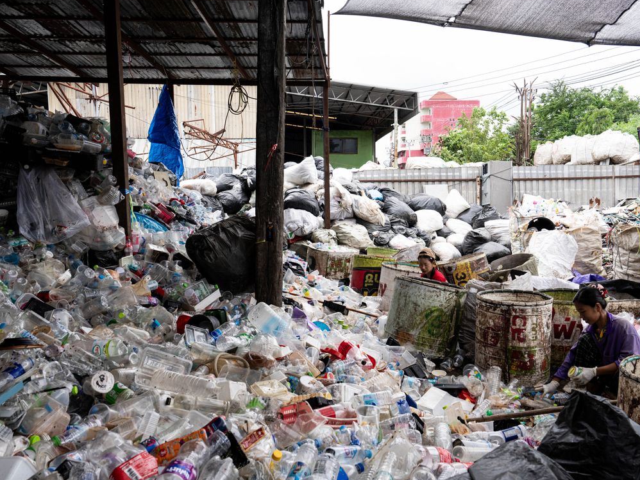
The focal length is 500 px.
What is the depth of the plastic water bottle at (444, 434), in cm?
277.5
